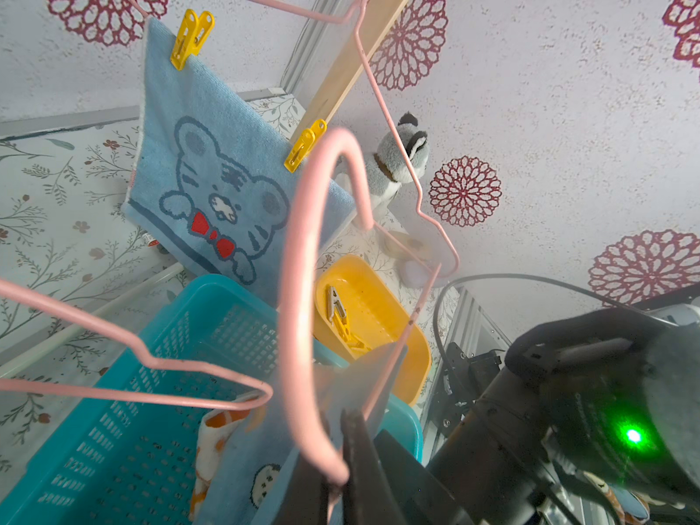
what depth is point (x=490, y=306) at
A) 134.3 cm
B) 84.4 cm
B
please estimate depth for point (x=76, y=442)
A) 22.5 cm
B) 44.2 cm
A
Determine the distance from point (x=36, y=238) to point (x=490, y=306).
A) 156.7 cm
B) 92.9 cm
B
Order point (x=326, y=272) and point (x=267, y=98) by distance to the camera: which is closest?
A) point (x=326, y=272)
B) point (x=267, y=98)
A
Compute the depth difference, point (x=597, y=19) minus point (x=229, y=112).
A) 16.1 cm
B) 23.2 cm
B
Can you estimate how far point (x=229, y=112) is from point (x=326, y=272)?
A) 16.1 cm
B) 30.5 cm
B
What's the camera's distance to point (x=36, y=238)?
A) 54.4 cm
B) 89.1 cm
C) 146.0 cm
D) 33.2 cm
D
